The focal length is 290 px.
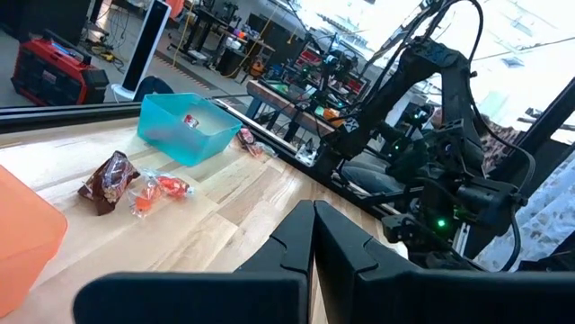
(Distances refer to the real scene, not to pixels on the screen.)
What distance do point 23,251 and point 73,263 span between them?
0.273 ft

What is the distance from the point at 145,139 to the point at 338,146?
0.445 meters

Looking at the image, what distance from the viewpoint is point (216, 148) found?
550mm

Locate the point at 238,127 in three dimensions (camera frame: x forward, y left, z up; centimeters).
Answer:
(59.0, 10.3, 7.5)

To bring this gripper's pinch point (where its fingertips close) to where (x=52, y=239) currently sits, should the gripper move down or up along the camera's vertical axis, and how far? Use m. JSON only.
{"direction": "down", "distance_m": 0.028}

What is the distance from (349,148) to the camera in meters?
0.732

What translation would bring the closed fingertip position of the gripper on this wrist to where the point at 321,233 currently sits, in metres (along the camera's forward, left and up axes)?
(-0.025, 0.001, -0.001)

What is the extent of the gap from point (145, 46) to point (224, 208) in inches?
110.83

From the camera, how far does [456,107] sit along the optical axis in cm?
50.5

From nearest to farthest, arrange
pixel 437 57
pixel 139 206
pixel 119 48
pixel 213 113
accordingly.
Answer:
1. pixel 139 206
2. pixel 437 57
3. pixel 213 113
4. pixel 119 48

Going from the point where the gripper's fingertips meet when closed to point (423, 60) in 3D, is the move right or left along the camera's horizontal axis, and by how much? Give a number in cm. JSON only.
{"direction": "right", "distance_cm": 26.6}

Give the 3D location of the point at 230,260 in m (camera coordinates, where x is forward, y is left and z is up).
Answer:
(0.342, 0.070, -0.113)

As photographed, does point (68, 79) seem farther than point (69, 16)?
No

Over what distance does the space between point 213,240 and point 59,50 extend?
7.243ft

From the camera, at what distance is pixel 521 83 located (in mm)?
4054

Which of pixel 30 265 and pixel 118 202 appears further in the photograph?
pixel 118 202

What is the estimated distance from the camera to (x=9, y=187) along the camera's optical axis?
0.187 meters

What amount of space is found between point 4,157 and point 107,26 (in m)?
4.223

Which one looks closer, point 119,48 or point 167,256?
point 167,256

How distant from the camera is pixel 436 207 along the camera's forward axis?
478 mm

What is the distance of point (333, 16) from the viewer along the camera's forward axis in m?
4.299

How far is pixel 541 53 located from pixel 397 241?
4.968 m

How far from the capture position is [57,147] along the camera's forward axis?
1.135ft

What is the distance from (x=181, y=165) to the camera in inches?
18.31

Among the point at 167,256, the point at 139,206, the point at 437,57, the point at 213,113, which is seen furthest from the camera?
the point at 213,113

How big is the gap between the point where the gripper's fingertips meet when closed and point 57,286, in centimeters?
22.7

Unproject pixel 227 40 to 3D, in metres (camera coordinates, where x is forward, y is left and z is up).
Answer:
(4.476, 0.954, 1.906)
